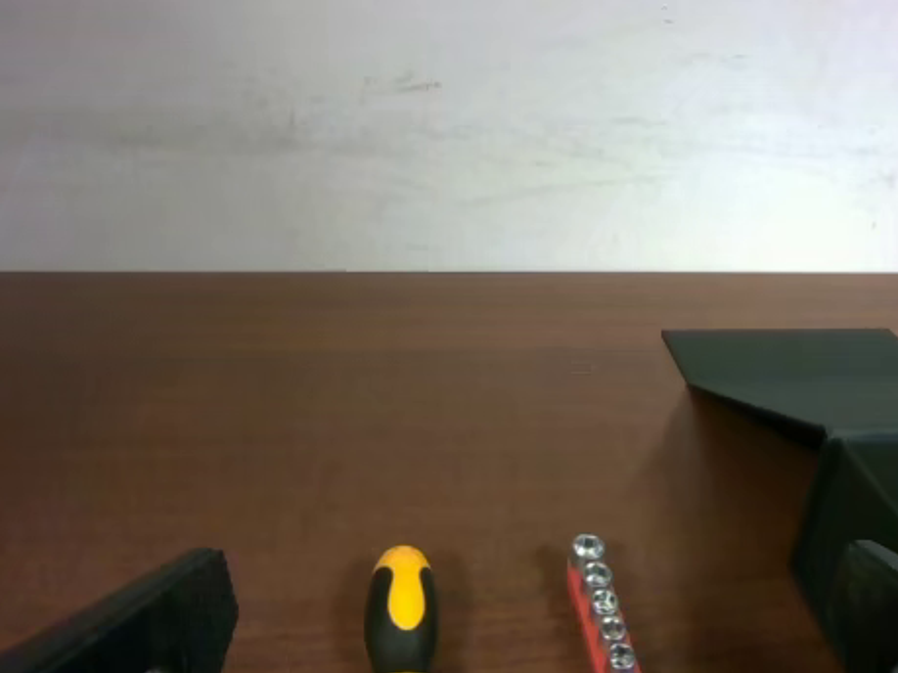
lateral correction for the yellow-and-black screwdriver (millimetres; positive means left): +55
camera depth of the yellow-and-black screwdriver (millimetres): 252
required vertical fingertip shift to the yellow-and-black screwdriver, wrist frame (millimetres; count down as positive): +138
